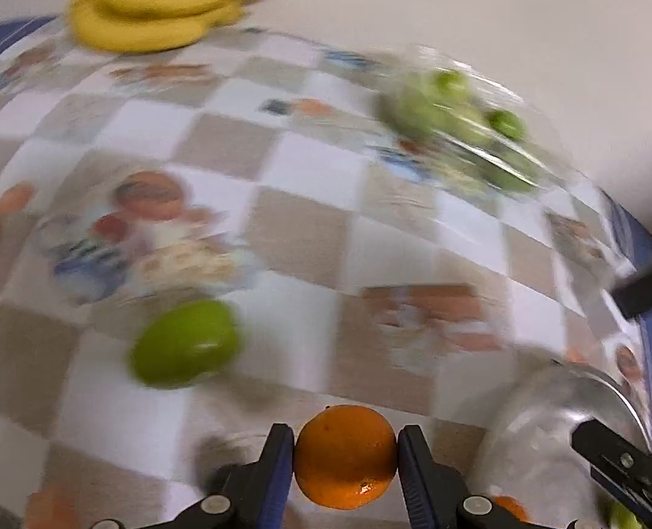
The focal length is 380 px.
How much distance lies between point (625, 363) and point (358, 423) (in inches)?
13.61

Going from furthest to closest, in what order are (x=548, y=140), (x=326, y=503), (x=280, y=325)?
1. (x=548, y=140)
2. (x=280, y=325)
3. (x=326, y=503)

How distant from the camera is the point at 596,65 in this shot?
32.5 cm

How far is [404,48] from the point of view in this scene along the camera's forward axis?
38.8 centimetres

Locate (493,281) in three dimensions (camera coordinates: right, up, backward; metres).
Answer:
(0.128, -0.010, -0.268)

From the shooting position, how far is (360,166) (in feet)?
0.934

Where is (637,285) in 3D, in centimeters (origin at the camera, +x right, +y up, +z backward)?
(27.3, -0.3, -24.8)

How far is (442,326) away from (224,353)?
14.1 cm

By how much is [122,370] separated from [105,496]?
0.211 ft

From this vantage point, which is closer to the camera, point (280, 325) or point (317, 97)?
point (280, 325)

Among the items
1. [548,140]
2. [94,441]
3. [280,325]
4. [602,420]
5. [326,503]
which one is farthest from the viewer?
[548,140]

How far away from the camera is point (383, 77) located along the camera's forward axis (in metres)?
0.385

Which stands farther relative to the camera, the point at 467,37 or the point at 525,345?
the point at 467,37

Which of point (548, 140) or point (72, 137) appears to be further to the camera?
point (548, 140)

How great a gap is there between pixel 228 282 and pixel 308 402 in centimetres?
8.0

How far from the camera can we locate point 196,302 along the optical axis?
0.163m

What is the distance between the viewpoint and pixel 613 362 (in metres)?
0.278

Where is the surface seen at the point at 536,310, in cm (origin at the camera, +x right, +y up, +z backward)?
(17.1, -3.2, -27.0)

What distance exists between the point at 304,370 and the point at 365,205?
0.128 m

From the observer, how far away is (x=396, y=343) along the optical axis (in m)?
0.216

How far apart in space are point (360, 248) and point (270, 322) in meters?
0.080

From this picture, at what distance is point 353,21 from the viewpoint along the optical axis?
14.58 inches

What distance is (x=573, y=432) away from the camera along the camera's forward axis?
13.6 centimetres
